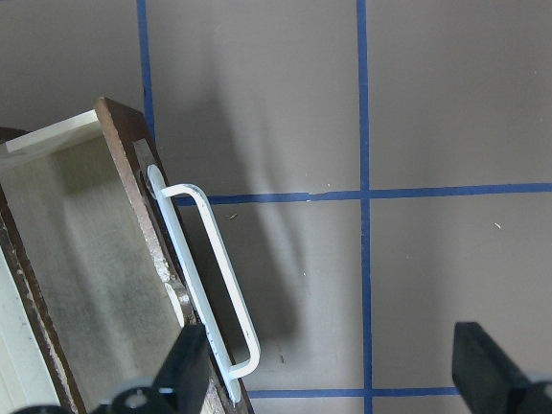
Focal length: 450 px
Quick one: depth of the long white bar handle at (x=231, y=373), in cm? 37.7 cm
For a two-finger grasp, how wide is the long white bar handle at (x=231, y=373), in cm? 3.8 cm
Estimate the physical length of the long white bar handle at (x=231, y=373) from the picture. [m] 0.169 m
